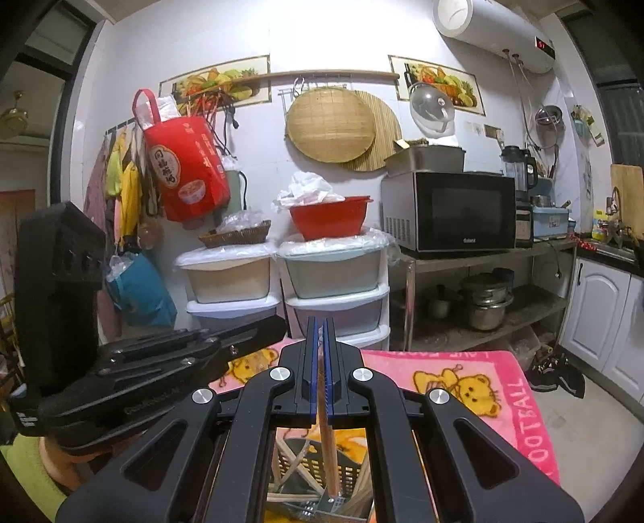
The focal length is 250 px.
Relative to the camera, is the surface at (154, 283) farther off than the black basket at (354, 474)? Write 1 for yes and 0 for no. 1
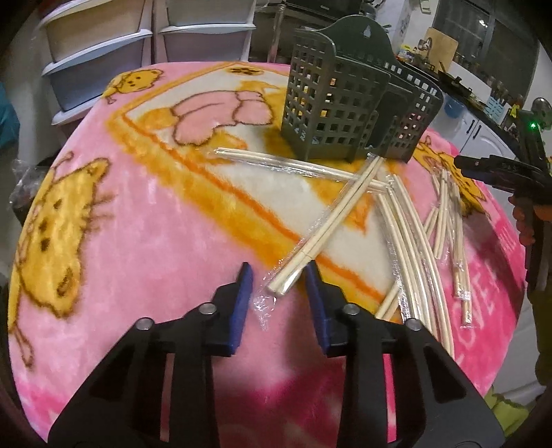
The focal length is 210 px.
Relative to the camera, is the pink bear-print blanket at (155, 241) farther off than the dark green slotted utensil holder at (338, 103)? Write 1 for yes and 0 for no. 0
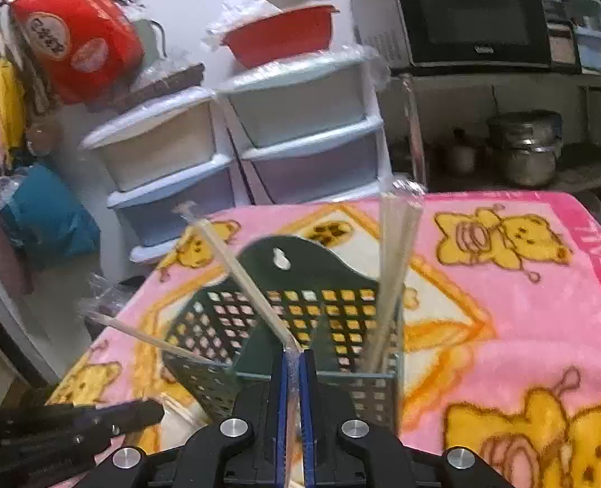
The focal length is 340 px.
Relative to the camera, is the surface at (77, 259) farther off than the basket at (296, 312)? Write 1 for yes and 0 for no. 1
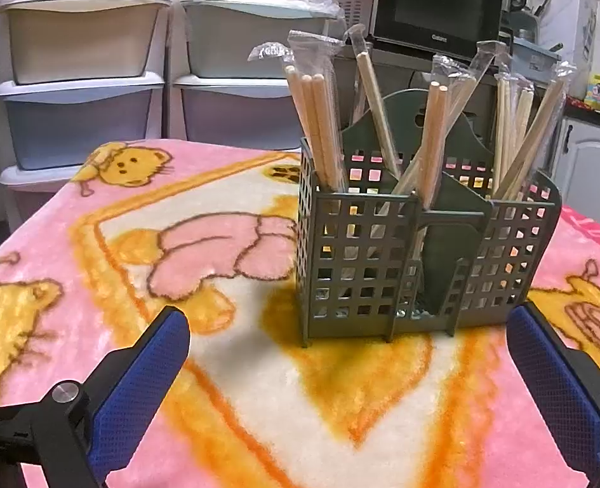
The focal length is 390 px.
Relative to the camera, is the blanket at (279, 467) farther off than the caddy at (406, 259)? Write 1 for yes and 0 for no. 0
